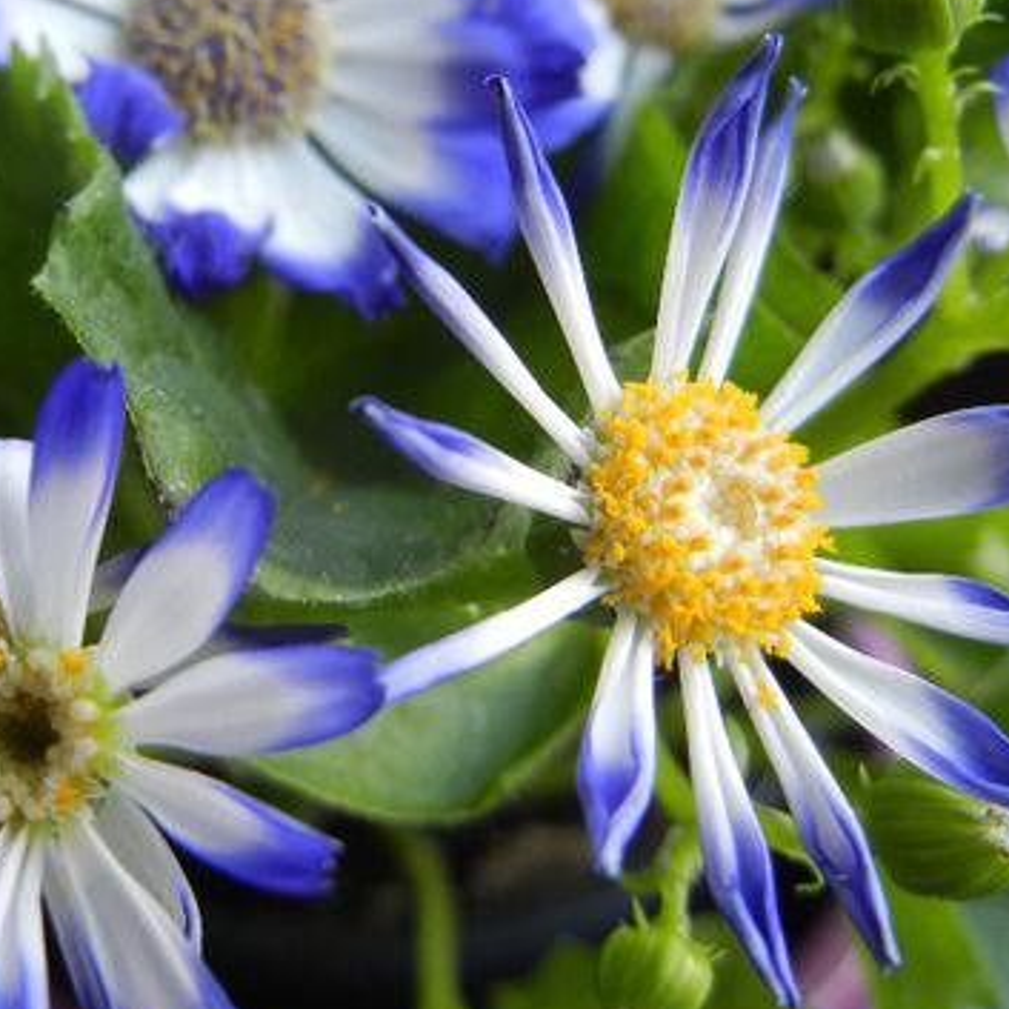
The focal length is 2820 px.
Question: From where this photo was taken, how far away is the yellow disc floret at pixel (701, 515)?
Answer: 10.9cm

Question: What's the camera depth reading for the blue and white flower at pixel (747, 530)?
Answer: 11.2cm

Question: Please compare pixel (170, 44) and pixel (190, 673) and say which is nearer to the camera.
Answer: Pixel (190, 673)

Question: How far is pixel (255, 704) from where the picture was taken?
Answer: 10.1cm

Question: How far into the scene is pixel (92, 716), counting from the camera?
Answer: 10.7cm

